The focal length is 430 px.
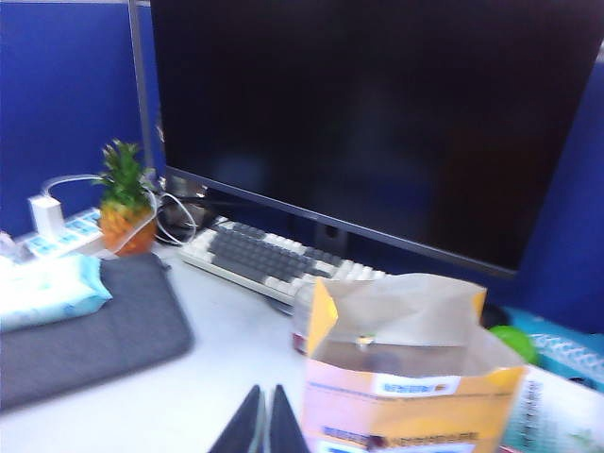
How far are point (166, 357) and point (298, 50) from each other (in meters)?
0.469

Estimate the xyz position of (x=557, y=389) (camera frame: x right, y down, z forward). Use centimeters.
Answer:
(28.2, 18.6, 48.7)

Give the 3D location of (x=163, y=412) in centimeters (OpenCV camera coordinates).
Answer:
(-18.4, 24.1, 55.3)

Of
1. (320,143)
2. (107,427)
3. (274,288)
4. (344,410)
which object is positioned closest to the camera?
(344,410)

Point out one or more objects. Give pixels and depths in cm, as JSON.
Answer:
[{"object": "pineapple", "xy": [125, 202], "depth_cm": 79.4}, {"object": "wipes pack", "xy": [46, 288], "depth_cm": 64.9}]

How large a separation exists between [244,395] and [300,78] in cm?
44.5

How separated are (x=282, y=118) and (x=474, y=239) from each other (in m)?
0.324

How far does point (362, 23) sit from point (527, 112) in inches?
8.80

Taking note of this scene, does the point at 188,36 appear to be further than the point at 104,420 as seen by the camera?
Yes

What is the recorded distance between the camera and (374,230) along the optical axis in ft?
2.125

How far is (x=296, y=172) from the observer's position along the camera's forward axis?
67.1 cm

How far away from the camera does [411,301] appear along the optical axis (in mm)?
381

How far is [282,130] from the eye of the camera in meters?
0.653

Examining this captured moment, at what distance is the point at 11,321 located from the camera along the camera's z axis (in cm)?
61.0

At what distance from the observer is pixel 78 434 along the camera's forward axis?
516 mm

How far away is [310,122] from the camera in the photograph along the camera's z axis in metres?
0.624

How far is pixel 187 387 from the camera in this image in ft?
1.936

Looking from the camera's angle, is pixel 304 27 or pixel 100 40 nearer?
pixel 304 27
